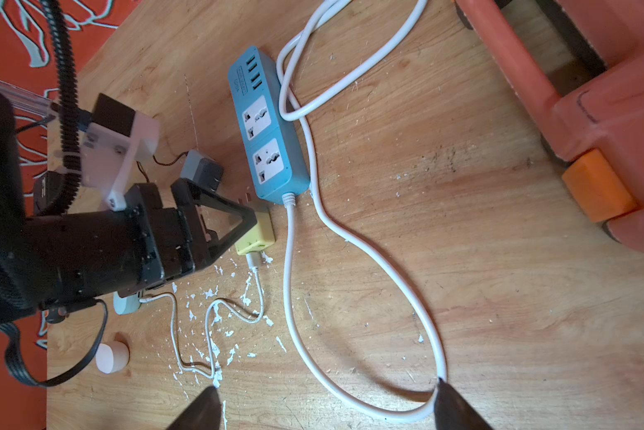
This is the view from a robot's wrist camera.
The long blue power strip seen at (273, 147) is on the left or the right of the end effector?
It's left for the long blue power strip seen at (273, 147).
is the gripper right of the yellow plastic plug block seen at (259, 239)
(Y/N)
Y.
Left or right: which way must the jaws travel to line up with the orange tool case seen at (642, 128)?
The answer is right.
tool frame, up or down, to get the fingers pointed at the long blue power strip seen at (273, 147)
For pointing at the long blue power strip seen at (273, 147), the required vertical shift in gripper coordinates is up.
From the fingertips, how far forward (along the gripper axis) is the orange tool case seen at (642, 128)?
7.8 centimetres along the approach axis.
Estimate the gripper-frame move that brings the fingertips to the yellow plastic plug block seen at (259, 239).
The fingertips will meet the yellow plastic plug block seen at (259, 239) after a gripper-frame move of 7.7 centimetres left, 4.2 centimetres down and 20.5 centimetres forward.
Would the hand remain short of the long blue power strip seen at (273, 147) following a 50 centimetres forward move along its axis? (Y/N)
N.
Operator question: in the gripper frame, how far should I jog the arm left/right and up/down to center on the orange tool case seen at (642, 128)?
The sideways and vertical offset from the gripper's axis to the orange tool case seen at (642, 128) is 14.7 centimetres right and 7.4 centimetres up.
